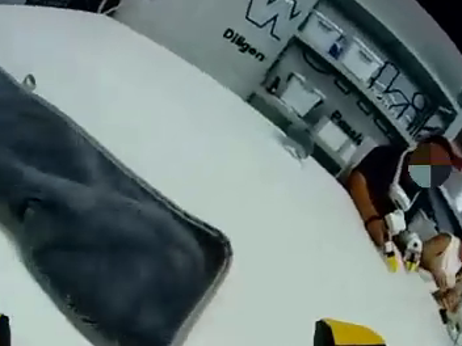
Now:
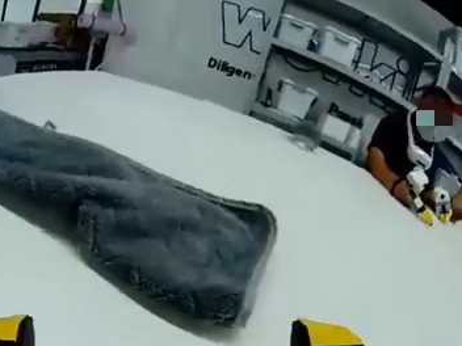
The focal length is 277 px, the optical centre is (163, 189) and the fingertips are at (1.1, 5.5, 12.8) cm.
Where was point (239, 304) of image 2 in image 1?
[167, 342]
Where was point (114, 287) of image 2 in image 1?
[52, 302]
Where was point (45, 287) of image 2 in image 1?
out of view
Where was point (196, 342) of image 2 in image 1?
out of view
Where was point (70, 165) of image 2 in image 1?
[33, 147]
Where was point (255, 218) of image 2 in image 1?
[212, 244]
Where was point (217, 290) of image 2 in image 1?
[147, 325]
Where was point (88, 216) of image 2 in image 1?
[36, 222]
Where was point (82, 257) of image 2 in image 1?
[25, 263]
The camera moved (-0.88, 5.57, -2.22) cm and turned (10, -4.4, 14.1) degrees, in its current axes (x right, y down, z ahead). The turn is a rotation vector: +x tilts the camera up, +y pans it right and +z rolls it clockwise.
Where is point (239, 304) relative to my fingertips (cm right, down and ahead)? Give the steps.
In image 1: (167, 342)
Lens distortion: too large to triangulate
Depth by eye ≈ 16.4 cm
Right of the camera ≈ 4.9 cm
Down from the camera ≈ 7.5 cm
From the fingertips = (right, down, depth) − fingertips = (4.9, 7.5, 16.4) − (1.1, 5.5, 12.8) = (3.8, 2.0, 3.6) cm
Between the fingers? no
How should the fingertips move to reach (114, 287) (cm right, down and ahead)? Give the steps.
In image 1: (52, 302)
Lens distortion: too large to triangulate
Depth by eye ≈ 17.7 cm
Right of the camera ≈ -3.3 cm
Down from the camera ≈ 6.7 cm
From the fingertips = (right, down, depth) − fingertips = (-3.3, 6.7, 17.7) − (1.1, 5.5, 12.8) = (-4.4, 1.2, 4.9) cm
Between the fingers? no
